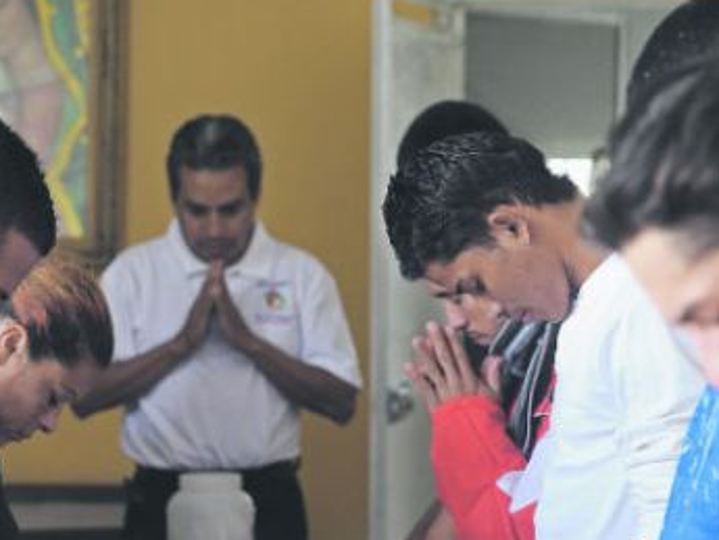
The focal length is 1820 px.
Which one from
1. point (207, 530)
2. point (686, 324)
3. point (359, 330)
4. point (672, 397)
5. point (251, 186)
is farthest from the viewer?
point (359, 330)

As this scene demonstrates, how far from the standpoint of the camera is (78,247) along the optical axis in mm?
5145

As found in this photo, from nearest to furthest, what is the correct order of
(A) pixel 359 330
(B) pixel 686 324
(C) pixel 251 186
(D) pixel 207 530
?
(B) pixel 686 324, (D) pixel 207 530, (C) pixel 251 186, (A) pixel 359 330

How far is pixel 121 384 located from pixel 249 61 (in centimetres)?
127

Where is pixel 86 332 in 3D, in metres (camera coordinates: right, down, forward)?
(-0.33, 0.08, 2.20)

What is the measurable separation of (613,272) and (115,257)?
327 cm

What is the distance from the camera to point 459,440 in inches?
94.1

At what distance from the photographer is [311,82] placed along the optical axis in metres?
5.20

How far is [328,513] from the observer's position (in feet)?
17.0

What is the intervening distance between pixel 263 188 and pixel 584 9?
1047 millimetres

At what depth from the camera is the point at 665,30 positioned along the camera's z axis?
6.10 feet

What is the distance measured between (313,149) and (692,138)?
408 cm

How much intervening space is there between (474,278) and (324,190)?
290 centimetres

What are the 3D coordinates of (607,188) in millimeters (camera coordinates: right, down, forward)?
(160, -52, 1180)

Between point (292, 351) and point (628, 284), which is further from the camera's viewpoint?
point (292, 351)

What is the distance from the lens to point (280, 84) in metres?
5.19

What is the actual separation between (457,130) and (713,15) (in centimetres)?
174

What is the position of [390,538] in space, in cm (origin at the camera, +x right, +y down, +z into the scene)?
(8, 72, 485)

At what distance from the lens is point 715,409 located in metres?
1.46

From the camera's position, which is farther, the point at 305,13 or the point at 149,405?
the point at 305,13

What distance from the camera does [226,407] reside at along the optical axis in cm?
441

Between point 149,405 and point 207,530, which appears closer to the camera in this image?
point 207,530

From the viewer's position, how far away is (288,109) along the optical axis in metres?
5.18
